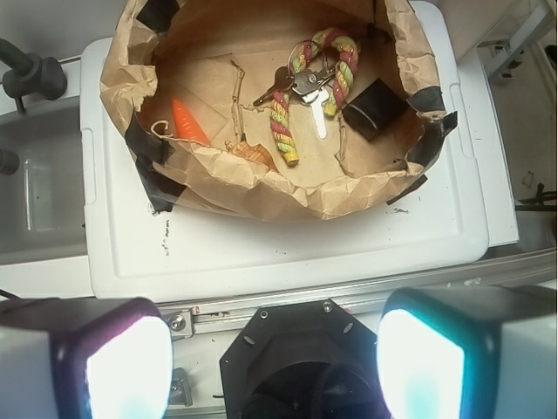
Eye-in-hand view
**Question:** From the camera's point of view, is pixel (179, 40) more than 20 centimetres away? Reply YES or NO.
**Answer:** YES.

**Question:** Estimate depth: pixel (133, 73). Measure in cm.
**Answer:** I'd estimate 20.4 centimetres.

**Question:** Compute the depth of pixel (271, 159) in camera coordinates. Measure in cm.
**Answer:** It's 28.2 centimetres away.

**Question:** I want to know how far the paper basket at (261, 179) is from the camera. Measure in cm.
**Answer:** Maybe 17.7 centimetres.

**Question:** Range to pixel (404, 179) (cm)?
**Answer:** Looks like 18.5 centimetres.

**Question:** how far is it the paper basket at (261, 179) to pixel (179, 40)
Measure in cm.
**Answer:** Close to 21.9 centimetres.

